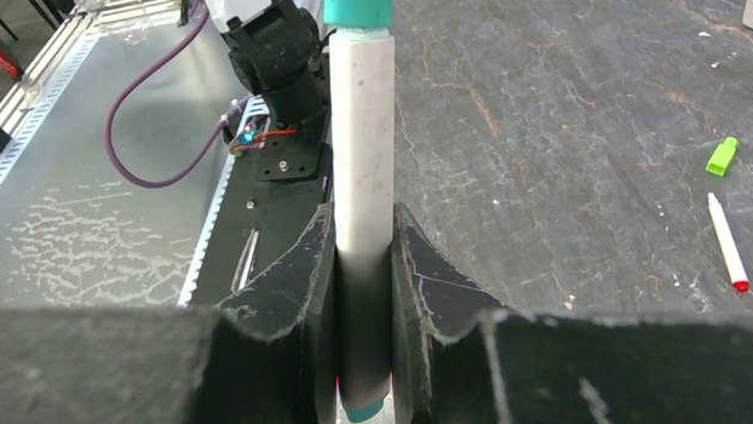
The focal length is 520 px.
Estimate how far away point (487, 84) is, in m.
0.566
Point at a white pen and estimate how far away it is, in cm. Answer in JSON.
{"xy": [728, 248], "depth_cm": 37.9}
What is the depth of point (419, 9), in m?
0.693
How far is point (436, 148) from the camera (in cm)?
52.8
